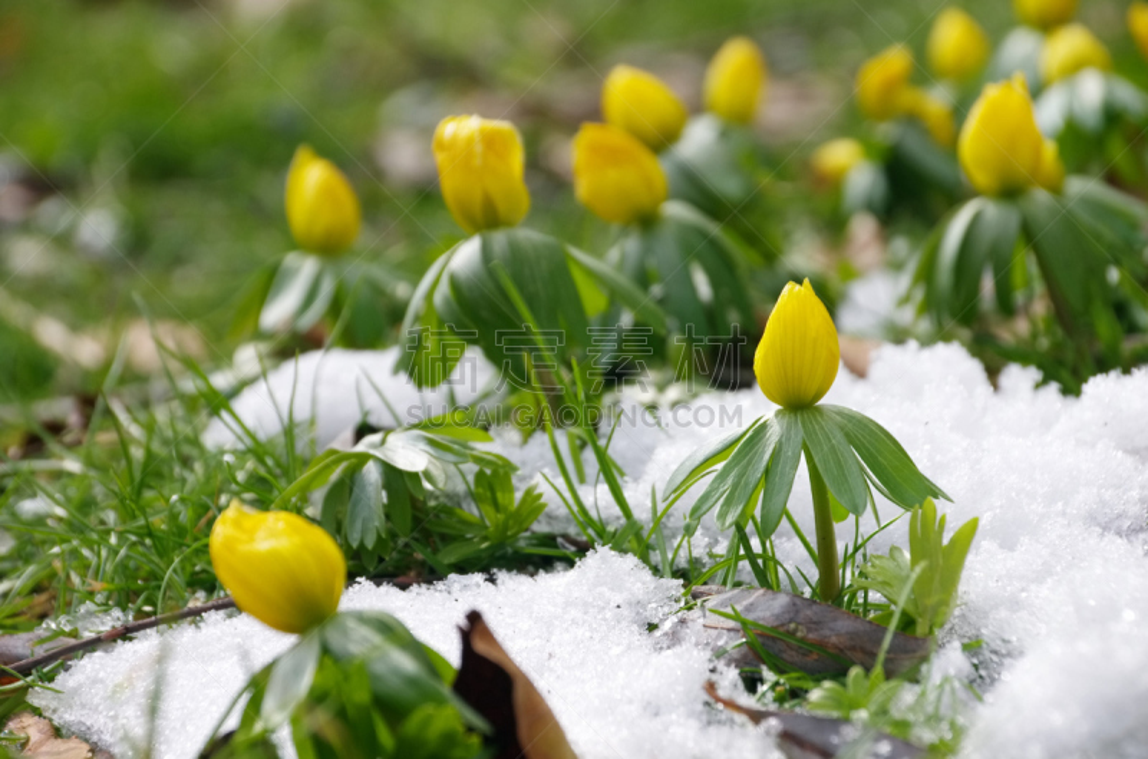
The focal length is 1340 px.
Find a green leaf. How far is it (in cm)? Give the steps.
Position in the image: (494, 302)
Opposite edges: (448, 264), (587, 329)
Size in the image = √((587 - 448)² + (329 - 264)²) = 153 px
Actual size ≈ 3.3 cm
Depth = focal length × actual size / size in the image = 1340 × 3.3 / 153 = 28.9 cm
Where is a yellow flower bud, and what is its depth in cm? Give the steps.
Position in the image: (277, 567)
Opposite edges: (215, 521), (336, 609)
Size in the image = √((336 - 215)² + (609 - 521)²) = 150 px
Actual size ≈ 2.2 cm
Depth = focal length × actual size / size in the image = 1340 × 2.2 / 150 = 19.7 cm
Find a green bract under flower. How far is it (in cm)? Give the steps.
Position in the image: (781, 456)
Opposite edges: (669, 479), (910, 459)
Size in the image = √((910 - 669)² + (479 - 459)²) = 242 px
Actual size ≈ 4.0 cm
Depth = focal length × actual size / size in the image = 1340 × 4.0 / 242 = 22.1 cm
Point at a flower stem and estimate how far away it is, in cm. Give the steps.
Position in the image: (824, 537)
Opposite edges: (807, 451), (831, 601)
Size in the image = √((831 - 807)² + (601 - 451)²) = 152 px
Actual size ≈ 2.6 cm
Depth = focal length × actual size / size in the image = 1340 × 2.6 / 152 = 22.9 cm
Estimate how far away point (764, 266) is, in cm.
36.8
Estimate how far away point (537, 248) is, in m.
0.29
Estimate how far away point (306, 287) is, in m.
0.34
